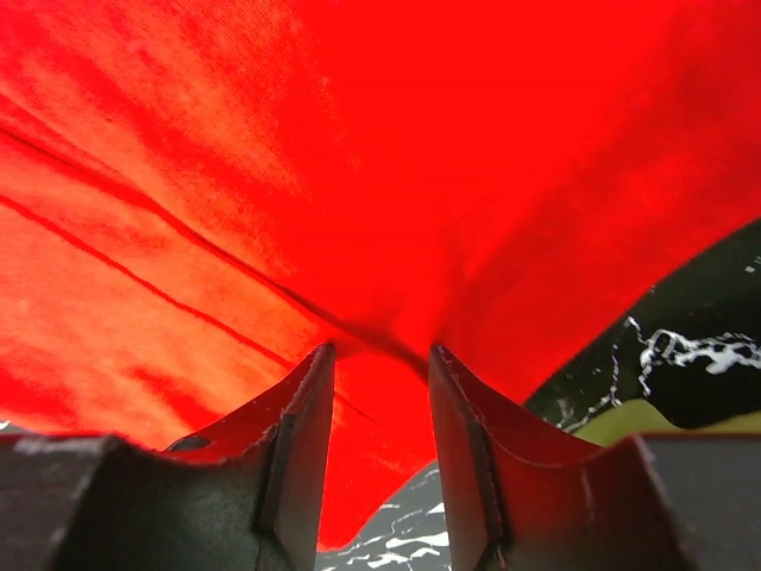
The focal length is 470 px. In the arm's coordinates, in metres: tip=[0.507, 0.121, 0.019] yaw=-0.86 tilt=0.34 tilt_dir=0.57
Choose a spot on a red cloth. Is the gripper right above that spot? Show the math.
Red cloth: at (244, 183)
Where the gripper would land: (379, 340)
Gap right in the picture ≈ -0.035 m
Gap up in the picture ≈ 0.054 m
Picture right, in the arm's axes = (cos(yaw), sin(yaw)) = (cos(-0.86), sin(-0.86)) = (0.652, -0.758)
Picture up, in the arm's axes = (-sin(yaw), cos(yaw)) = (0.758, 0.652)
Move = gap right · picture right + gap up · picture up = -0.035 · (0.652, -0.758) + 0.054 · (0.758, 0.652) = (0.018, 0.062) m
New position = tip + move = (0.507, 0.121) + (0.018, 0.062) = (0.525, 0.183) m
Length of the move = √(0.018² + 0.062²) = 0.065 m
Lined up (within 0.02 m)? 0.065 ≥ 0.02, so no
